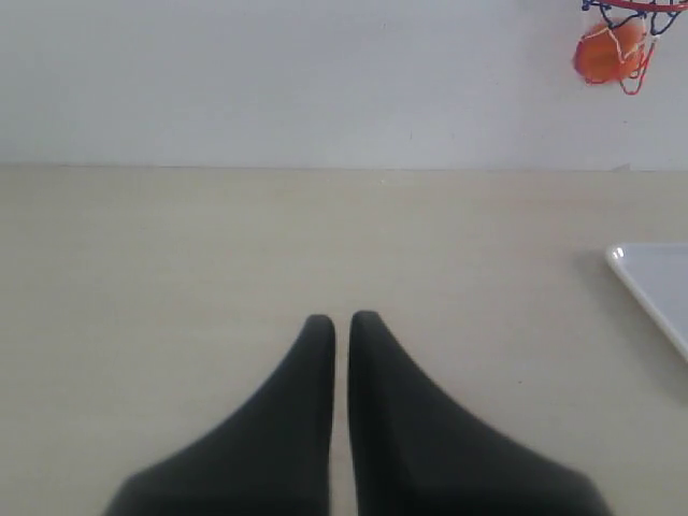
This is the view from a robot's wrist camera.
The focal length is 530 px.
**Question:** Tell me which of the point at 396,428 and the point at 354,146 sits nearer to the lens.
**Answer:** The point at 396,428.

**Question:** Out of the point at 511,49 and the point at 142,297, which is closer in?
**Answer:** The point at 142,297.

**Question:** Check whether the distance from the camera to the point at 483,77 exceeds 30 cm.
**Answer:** Yep.

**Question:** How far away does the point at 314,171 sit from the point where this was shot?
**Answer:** 70.1 cm.

